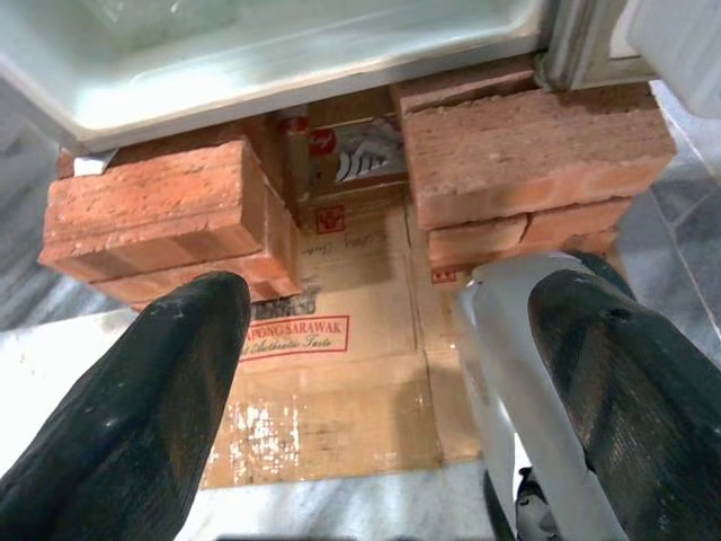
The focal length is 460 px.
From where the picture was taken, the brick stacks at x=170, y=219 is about 16 in away.
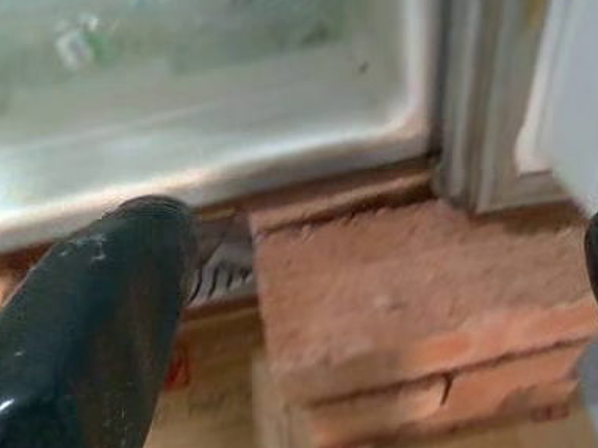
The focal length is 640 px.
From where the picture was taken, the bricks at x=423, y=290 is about 14 in away.
